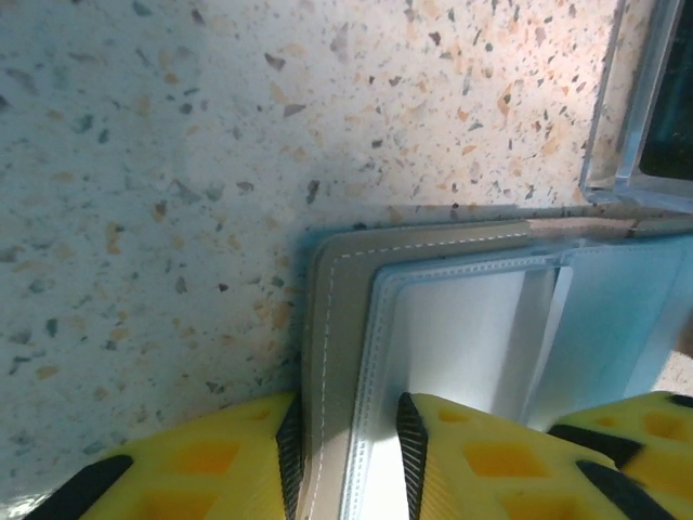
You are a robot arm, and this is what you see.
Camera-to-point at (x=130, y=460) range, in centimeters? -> Roughly 6.2 centimetres.
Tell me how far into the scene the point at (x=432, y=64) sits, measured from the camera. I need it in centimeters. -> Roughly 7.8 centimetres.
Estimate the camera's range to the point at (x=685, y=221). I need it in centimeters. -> Roughly 13.6 centimetres.
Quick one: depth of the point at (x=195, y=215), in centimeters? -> Roughly 6.7 centimetres.
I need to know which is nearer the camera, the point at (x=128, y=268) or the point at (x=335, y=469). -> The point at (x=128, y=268).
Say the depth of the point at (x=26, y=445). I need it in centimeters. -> Roughly 6.7 centimetres.
